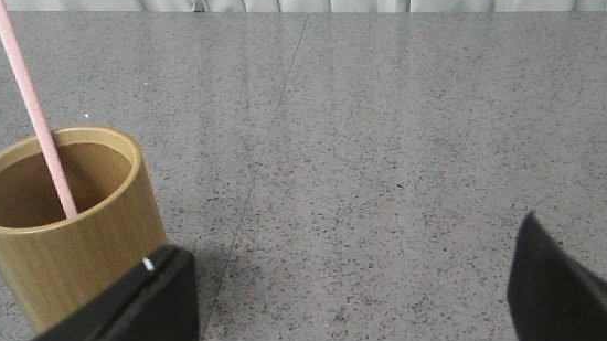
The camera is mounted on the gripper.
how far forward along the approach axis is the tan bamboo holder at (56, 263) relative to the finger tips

0.114 m

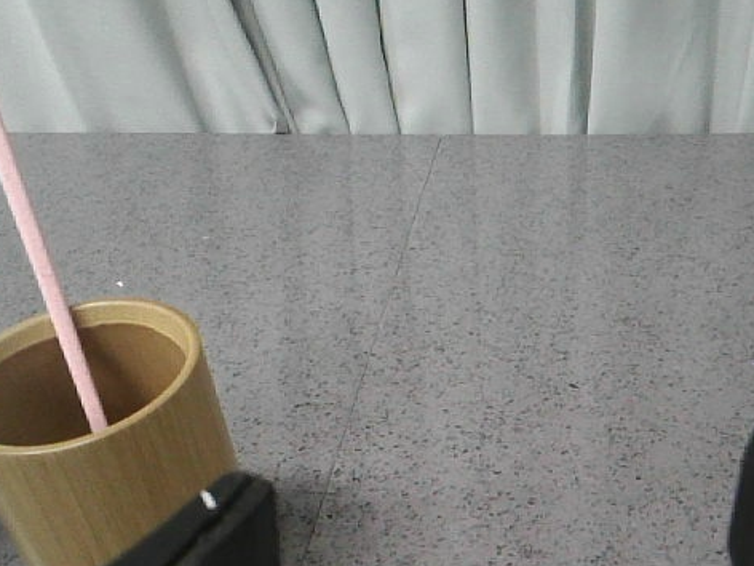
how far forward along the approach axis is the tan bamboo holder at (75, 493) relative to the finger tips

0.114 m

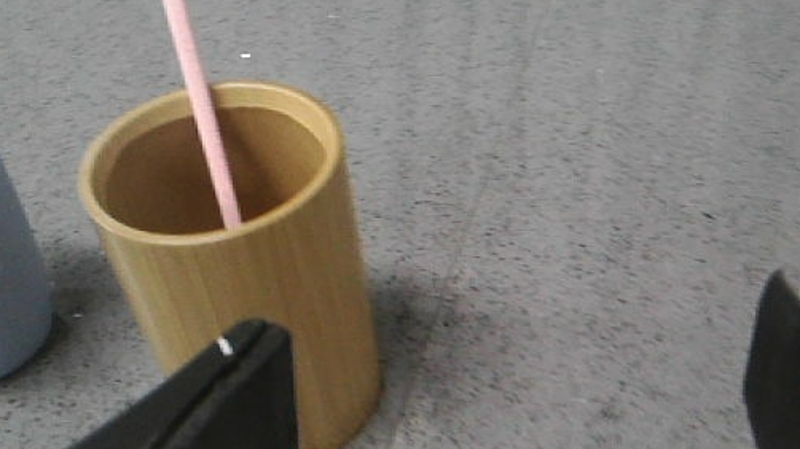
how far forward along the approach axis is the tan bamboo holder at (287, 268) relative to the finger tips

0.117 m

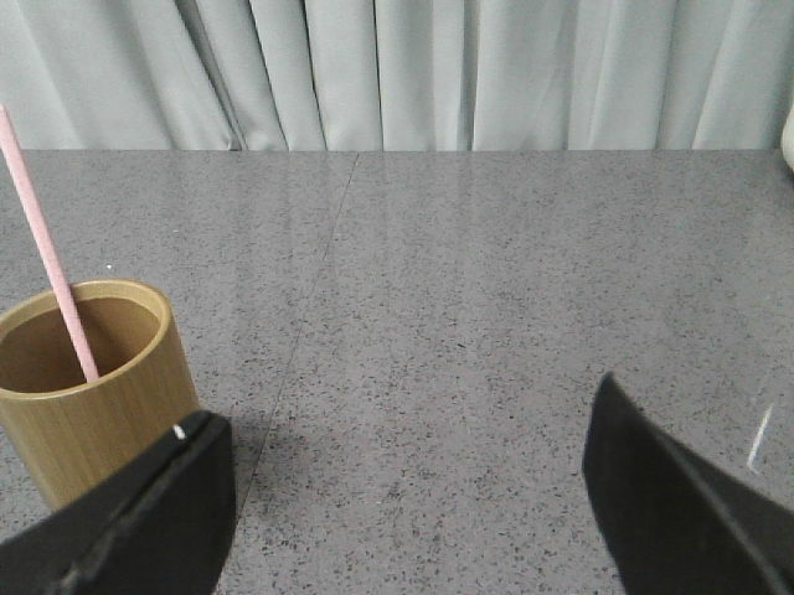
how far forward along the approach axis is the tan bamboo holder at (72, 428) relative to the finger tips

0.113 m

